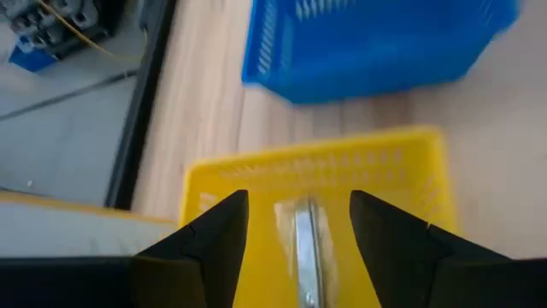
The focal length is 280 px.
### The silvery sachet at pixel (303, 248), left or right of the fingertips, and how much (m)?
right by 0.008

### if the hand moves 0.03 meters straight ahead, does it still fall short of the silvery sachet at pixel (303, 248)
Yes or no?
yes

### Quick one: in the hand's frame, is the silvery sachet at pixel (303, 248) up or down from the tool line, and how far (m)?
down by 0.061

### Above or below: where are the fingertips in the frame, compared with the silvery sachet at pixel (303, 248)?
above

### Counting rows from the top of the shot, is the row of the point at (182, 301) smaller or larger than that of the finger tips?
larger

